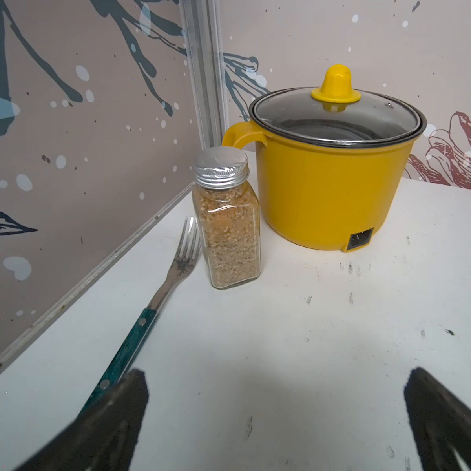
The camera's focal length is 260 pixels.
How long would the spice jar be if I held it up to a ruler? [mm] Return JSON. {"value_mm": 118}
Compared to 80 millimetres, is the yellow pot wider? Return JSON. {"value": true}
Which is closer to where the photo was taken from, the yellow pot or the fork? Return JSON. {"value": "yellow pot"}
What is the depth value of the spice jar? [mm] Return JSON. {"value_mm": 209}
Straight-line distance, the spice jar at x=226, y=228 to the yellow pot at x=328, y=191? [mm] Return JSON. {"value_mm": 96}
